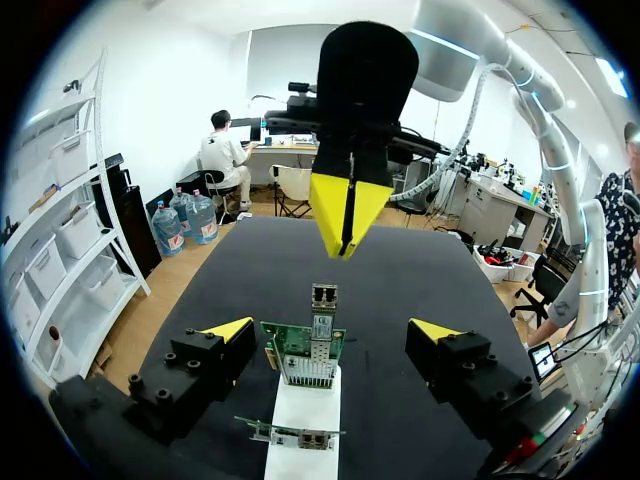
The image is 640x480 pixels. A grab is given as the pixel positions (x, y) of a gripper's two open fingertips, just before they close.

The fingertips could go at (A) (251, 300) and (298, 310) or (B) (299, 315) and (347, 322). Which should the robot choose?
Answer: B

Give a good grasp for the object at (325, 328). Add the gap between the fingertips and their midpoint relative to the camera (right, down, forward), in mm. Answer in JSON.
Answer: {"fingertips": [[295, 321], [349, 328]], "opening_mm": 39, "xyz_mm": [-6, 59, 145]}

